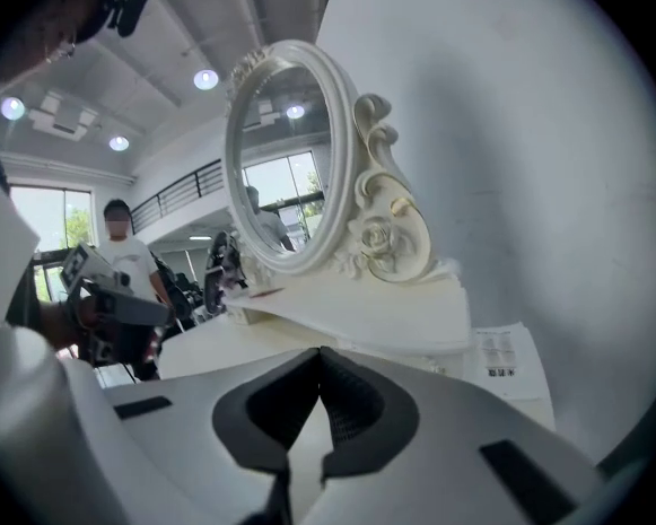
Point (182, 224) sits 367 centimetres from the camera.
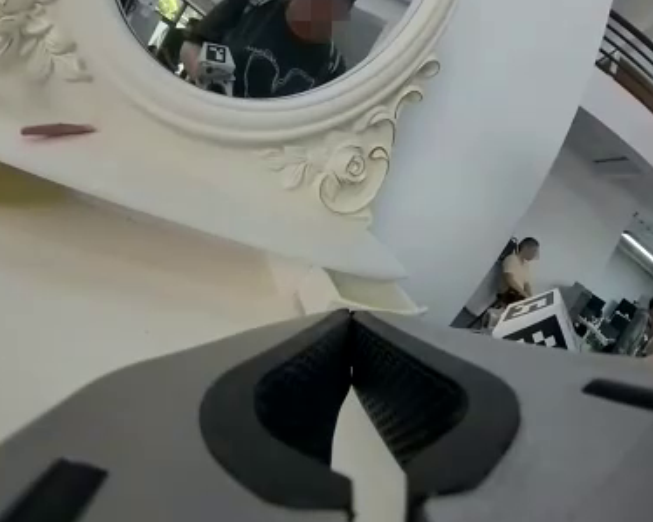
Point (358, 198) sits 44 centimetres from the camera.
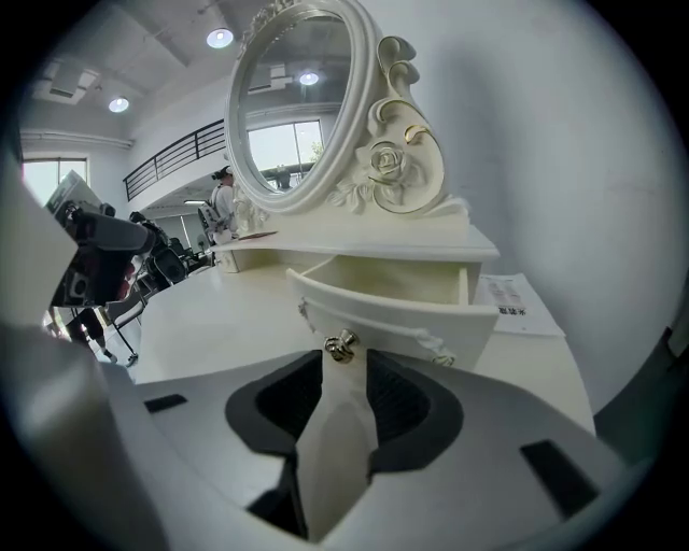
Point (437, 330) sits 9 centimetres from the camera.
